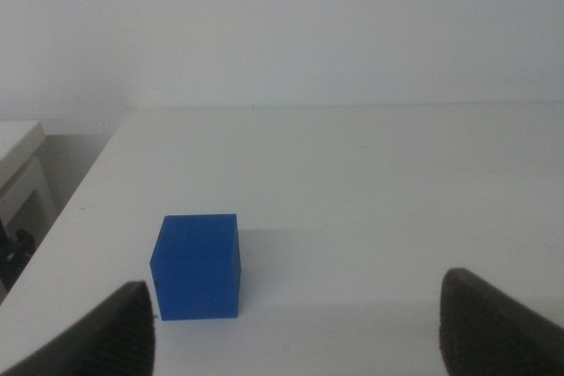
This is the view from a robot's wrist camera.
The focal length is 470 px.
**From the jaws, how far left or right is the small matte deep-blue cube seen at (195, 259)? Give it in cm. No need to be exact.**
left 6 centimeters

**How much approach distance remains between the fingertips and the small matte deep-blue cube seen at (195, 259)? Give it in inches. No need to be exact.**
about 6 inches

